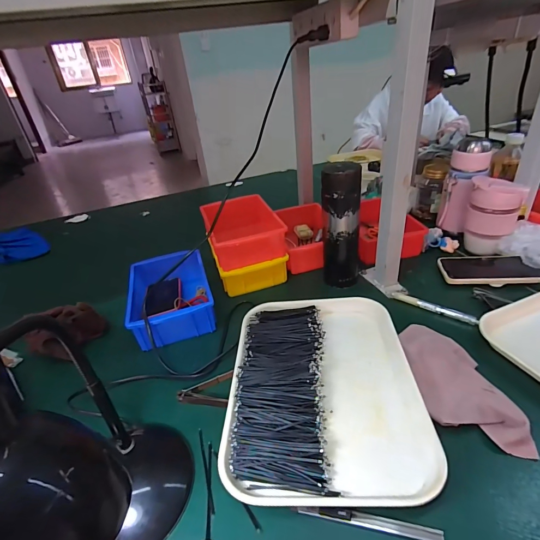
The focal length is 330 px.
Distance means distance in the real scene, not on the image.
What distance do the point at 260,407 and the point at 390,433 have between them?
150 mm

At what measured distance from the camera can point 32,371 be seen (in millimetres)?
505

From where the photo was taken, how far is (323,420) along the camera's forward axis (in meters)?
0.38

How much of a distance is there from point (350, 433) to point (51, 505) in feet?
0.98

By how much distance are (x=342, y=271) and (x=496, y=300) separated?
0.24 meters

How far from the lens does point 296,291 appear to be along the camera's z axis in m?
0.64

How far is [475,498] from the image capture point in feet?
0.98

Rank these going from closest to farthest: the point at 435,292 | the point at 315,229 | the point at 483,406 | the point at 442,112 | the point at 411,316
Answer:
the point at 483,406, the point at 411,316, the point at 435,292, the point at 315,229, the point at 442,112

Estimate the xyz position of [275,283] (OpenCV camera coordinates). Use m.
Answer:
(0.010, 0.026, 0.633)

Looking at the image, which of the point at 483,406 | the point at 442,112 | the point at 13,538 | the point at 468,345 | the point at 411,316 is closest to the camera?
the point at 13,538

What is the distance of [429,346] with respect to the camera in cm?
44.6

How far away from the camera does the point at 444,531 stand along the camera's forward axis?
28.5 centimetres

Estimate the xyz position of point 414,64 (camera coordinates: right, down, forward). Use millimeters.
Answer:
(178, -254, 403)

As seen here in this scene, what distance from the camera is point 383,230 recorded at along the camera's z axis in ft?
1.78

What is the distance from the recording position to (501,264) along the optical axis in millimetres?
615

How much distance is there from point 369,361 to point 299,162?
0.51m

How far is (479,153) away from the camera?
2.106ft

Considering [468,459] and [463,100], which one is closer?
[468,459]

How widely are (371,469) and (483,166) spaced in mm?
609

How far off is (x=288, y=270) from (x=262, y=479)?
1.266 feet

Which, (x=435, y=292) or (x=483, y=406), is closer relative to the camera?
(x=483, y=406)

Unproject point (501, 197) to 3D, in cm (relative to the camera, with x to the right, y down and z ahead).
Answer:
(42.0, -13.2, 59.1)
